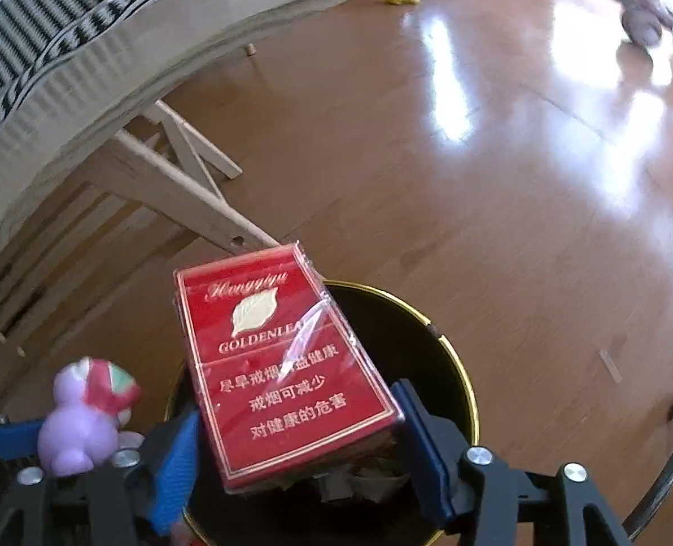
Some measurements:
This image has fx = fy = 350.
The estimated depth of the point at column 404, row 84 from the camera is eighty-four centimetres.
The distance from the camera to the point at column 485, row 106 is seventy-five centimetres.
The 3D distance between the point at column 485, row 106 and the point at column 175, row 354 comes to ninety-two centimetres.
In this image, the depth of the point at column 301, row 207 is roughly sixty-nine centimetres.
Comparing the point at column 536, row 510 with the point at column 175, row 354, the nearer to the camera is the point at column 536, row 510.
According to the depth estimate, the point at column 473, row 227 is sixty centimetres from the camera.
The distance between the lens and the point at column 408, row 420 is ten centimetres.
